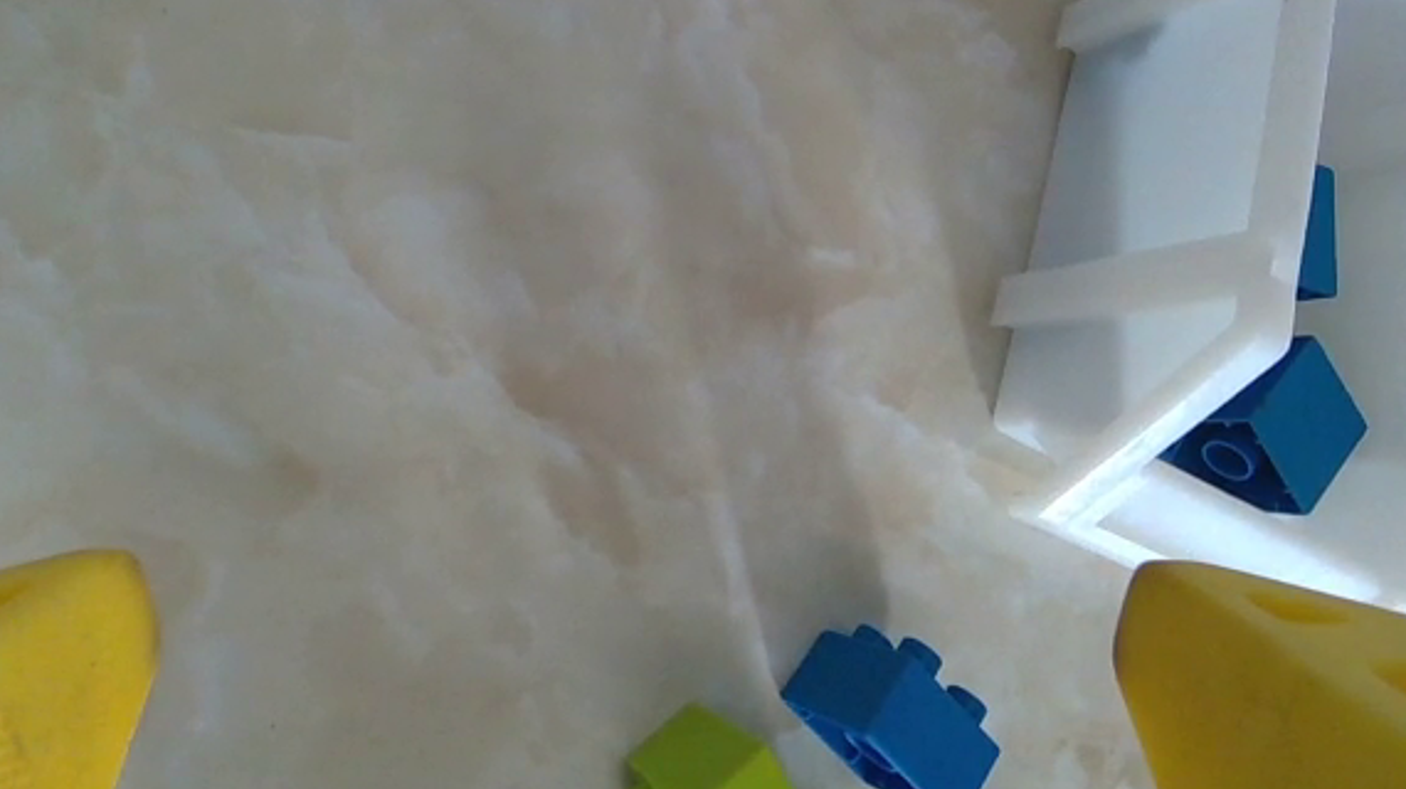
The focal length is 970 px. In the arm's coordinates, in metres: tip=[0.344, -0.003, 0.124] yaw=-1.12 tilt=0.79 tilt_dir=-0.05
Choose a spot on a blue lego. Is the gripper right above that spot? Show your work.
Blue lego: pixel (908, 735)
Going straight down, the gripper lands at: (389, 533)
Gap right in the image ≈ 0.099 m
Gap up in the image ≈ -0.040 m
Image right, in the arm's axes = (cos(yaw), sin(yaw)) = (cos(-1.12), sin(-1.12)) = (0.436, -0.900)
Image up, in the arm's axes = (-sin(yaw), cos(yaw)) = (0.900, 0.436)
Move = gap right × image right + gap up × image up = 0.099 × (0.436, -0.900) + (-0.040) × (0.900, 0.436) = (0.007, -0.107) m
Target = tip + move = (0.344, -0.003) + (0.007, -0.107) = (0.351, -0.110) m
Distance to move = √(0.007² + (-0.107)²) = 0.107 m
Lined up (within 0.02 m)? 0.107 ≥ 0.02, so no
